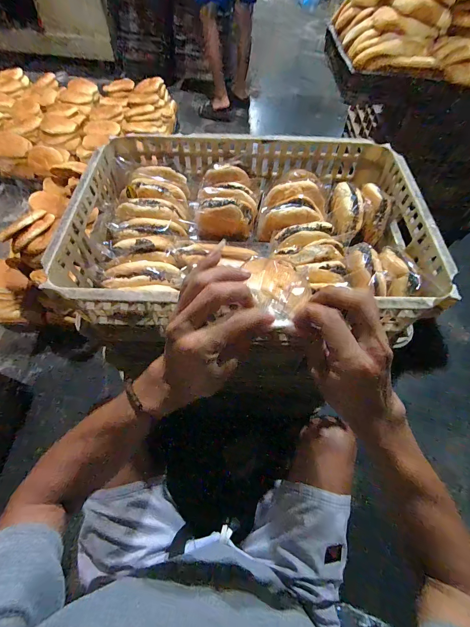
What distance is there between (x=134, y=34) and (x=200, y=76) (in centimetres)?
62.3

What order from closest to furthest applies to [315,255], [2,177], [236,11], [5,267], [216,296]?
1. [216,296]
2. [315,255]
3. [5,267]
4. [2,177]
5. [236,11]

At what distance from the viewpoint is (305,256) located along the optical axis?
514mm

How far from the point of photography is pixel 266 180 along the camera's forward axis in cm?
66.4

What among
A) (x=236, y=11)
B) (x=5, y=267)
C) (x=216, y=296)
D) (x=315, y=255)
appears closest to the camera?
(x=216, y=296)

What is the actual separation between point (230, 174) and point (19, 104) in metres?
1.780

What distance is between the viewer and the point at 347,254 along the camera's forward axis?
53.2cm

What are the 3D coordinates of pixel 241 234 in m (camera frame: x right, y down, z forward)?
(0.015, -0.166, 0.601)

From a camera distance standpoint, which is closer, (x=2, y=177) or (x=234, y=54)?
(x=2, y=177)

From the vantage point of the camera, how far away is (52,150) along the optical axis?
4.765 ft

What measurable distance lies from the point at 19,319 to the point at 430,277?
124.4cm

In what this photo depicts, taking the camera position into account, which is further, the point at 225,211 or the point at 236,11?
the point at 236,11

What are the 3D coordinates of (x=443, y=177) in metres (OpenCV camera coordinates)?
(0.636, -0.414, 0.873)

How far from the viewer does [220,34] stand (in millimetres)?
1740

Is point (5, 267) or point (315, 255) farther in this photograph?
point (5, 267)

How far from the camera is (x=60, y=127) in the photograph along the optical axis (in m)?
1.519

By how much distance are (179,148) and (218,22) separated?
1.752m

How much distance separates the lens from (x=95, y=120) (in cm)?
157.9

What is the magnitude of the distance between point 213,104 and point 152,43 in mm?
679

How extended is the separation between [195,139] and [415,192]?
1.473 feet

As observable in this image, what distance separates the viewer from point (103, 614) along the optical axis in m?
0.257

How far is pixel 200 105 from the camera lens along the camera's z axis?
2.023m

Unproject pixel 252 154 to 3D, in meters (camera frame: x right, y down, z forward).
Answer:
(0.038, -0.347, 0.627)
